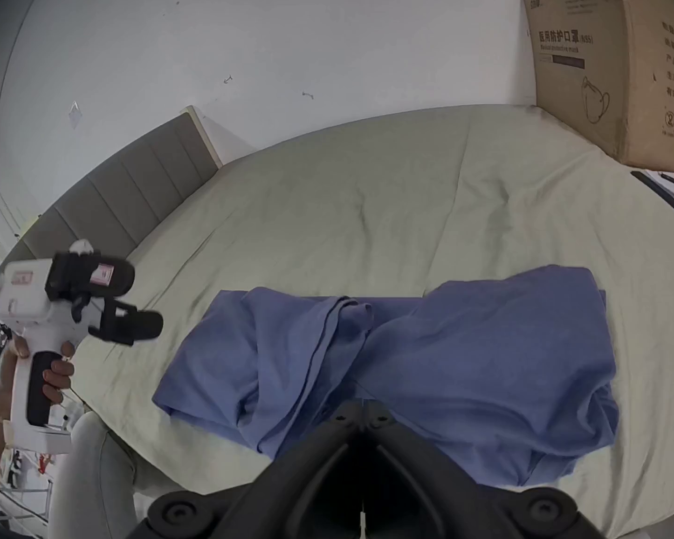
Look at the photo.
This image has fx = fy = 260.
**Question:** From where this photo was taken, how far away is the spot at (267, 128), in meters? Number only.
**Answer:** 1.116

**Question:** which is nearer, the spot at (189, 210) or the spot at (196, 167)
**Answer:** spot at (189, 210)

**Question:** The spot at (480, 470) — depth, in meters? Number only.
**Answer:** 0.112

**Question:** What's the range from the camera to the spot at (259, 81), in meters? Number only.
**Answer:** 0.953

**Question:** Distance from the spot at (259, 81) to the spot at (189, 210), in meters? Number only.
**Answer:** 0.651

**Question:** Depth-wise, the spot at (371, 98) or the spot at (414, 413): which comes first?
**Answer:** spot at (414, 413)

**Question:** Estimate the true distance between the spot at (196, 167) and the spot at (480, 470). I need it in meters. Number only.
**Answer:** 1.396

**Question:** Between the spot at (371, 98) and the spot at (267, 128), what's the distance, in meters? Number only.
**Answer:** 0.497

